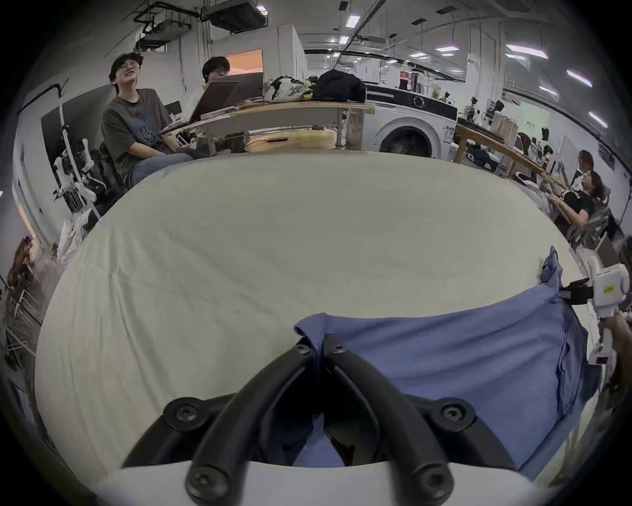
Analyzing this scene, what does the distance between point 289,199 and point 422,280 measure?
281 mm

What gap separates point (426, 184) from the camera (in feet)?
1.47

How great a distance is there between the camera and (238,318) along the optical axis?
17.5 centimetres

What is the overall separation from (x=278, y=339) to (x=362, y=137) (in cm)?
103.1

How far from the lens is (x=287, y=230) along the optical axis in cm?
29.4

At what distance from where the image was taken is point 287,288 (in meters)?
0.22

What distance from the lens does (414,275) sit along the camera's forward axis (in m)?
0.23

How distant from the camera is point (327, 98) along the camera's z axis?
672 millimetres

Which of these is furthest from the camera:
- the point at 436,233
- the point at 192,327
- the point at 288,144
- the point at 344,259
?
the point at 288,144

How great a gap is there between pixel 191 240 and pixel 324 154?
0.52 m

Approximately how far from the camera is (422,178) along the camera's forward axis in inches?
18.77

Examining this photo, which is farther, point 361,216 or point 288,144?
point 288,144

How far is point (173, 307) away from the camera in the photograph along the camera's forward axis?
191 millimetres

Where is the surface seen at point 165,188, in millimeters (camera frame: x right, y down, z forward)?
(-487, -209, 453)

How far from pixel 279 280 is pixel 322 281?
53 millimetres

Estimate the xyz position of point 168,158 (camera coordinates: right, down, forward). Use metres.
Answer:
(-0.768, -0.495, 0.694)

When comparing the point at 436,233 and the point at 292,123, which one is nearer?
the point at 436,233

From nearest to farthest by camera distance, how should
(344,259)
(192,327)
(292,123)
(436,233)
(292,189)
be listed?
(192,327), (344,259), (436,233), (292,189), (292,123)

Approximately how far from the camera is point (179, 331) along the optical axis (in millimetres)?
170

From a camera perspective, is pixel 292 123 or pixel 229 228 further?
pixel 292 123

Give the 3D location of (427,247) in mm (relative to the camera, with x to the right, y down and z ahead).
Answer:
(180, -9, 270)

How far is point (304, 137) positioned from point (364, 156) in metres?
0.84

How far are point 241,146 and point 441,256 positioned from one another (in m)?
1.40
